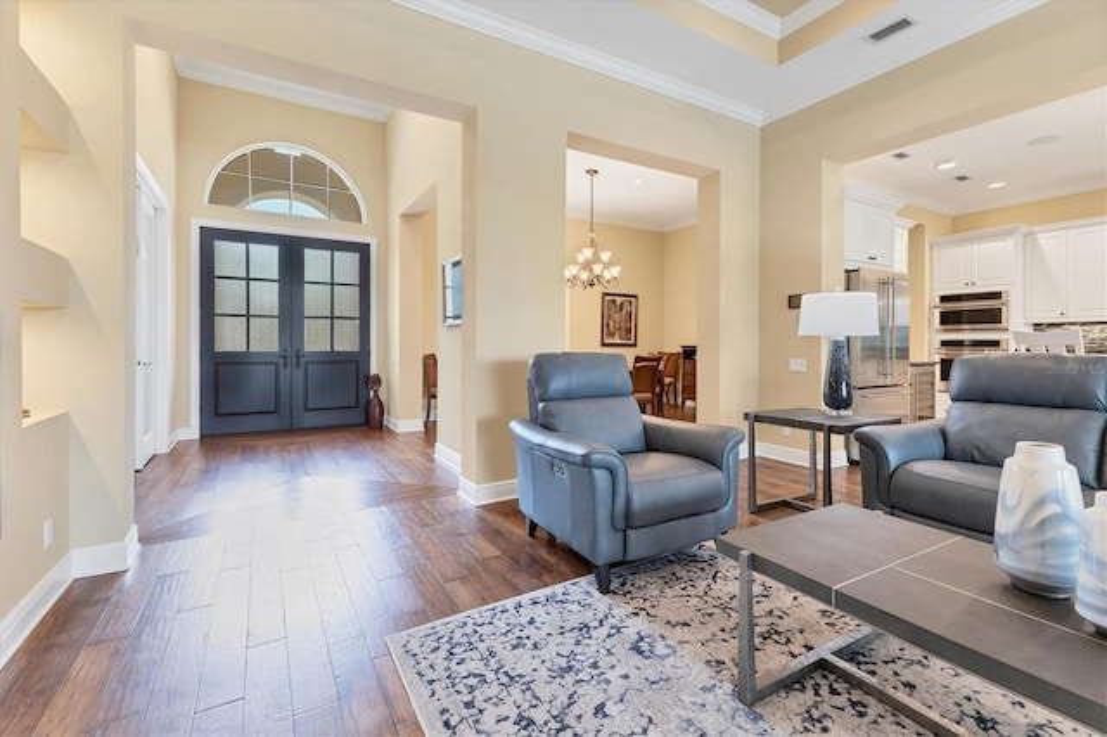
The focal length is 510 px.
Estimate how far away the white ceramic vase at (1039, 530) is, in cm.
119.9
